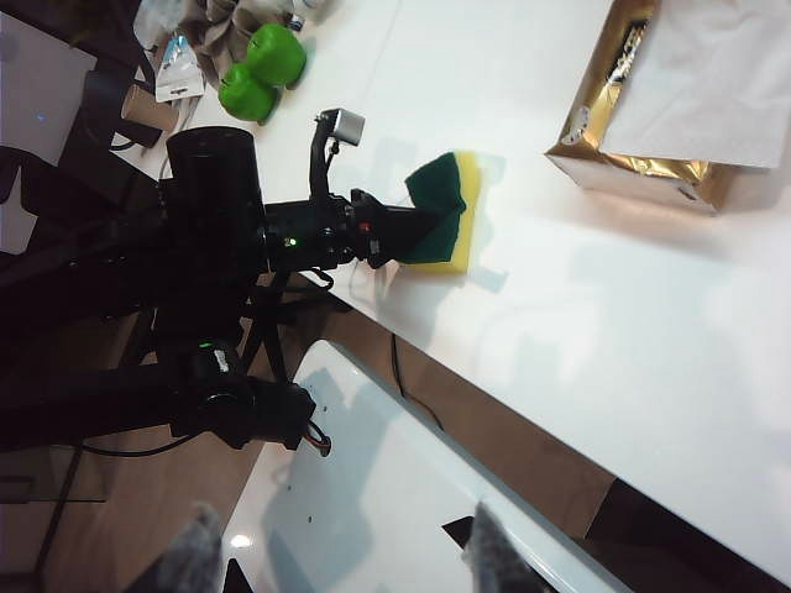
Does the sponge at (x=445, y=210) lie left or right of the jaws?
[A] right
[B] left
[A]
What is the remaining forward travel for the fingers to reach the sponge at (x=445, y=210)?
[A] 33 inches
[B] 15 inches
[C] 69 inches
[B]
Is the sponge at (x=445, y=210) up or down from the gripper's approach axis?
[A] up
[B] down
[B]
